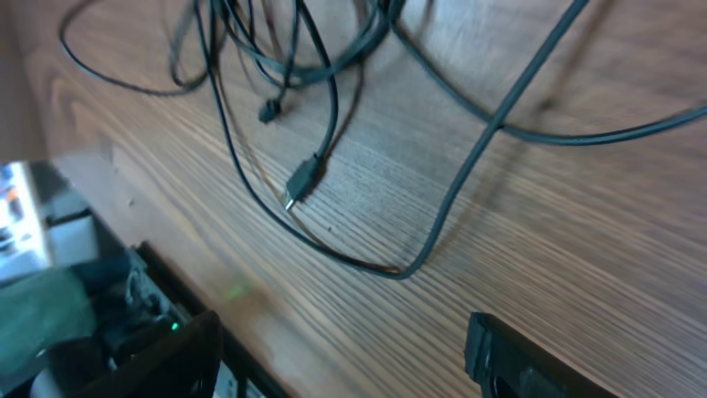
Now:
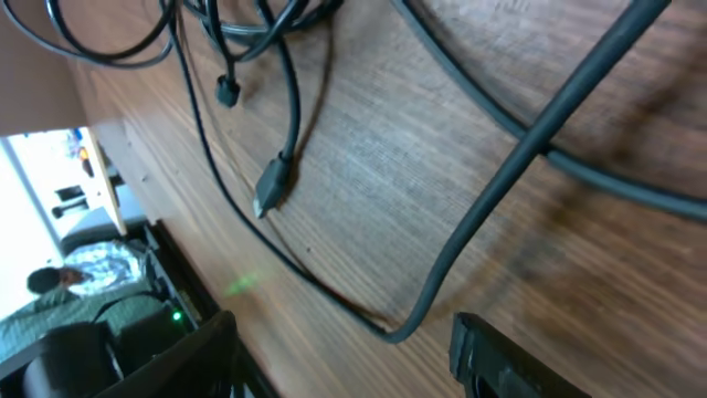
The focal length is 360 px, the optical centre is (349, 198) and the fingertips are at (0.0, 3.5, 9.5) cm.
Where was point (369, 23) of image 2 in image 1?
[392, 65]
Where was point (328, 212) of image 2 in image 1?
[350, 194]
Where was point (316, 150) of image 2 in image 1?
[343, 150]
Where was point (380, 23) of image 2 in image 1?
[400, 65]
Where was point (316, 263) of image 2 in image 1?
[336, 239]
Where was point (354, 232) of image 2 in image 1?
[372, 205]
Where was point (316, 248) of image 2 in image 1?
[337, 225]
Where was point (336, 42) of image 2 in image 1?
[366, 76]
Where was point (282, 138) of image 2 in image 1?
[314, 144]
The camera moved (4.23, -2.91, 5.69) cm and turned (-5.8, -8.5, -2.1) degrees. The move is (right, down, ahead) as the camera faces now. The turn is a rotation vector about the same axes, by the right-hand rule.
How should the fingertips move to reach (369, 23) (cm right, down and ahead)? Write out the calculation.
Match in image 1: (392, 65)
Lens distortion: small
Corrected for the turn = (392, 65) rotated by (5.8, 8.5, 2.1) degrees = (457, 20)
Shift in x = 457 - 369 = 88 px
Pixels from centre = 457 - 349 = 108 px
Depth = (focal length * move right - pixels from centre * move ahead) / shift = (360 * 4.23 - 108 * 5.69) / 88 = (1522.8 - 614.52) / 88 = 908.28 / 88 = 10.3 cm
Right of the camera = (x - centre x) * depth / focal length = (369 - 349) * 10.3 / 360 = 0.6 cm
Down from the camera = (y - centre y) * depth / focal length = (23 - 198) * 10.3 / 360 = -5.0 cm
Offset = (right, down, depth) - fingertips = (0.6, -5.0, 10.3) - (0.0, 3.5, 9.5) = (0.6, -8.5, 0.8) cm
Between the fingers? no
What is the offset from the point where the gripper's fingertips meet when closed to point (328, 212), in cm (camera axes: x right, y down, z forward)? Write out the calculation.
Match in image 1: (350, 194)
Lens distortion: small
Corrected for the turn = (350, 194) rotated by (5.8, 8.5, 2.1) degrees = (405, 158)
Shift in x = 405 - 328 = 77 px
Pixels from centre = 405 - 349 = 56 px
Depth = (focal length * move right - pixels from centre * move ahead) / shift = (360 * 4.23 - 56 * 5.69) / 77 = (1522.8 - 318.64) / 77 = 1204.16 / 77 = 15.6 cm
Right of the camera = (x - centre x) * depth / focal length = (328 - 349) * 15.6 / 360 = -0.9 cm
Down from the camera = (y - centre y) * depth / focal length = (212 - 198) * 15.6 / 360 = 0.6 cm
Offset = (right, down, depth) - fingertips = (-0.9, 0.6, 15.6) - (0.0, 3.5, 9.5) = (-0.9, -2.9, 6.1) cm
Between the fingers? no
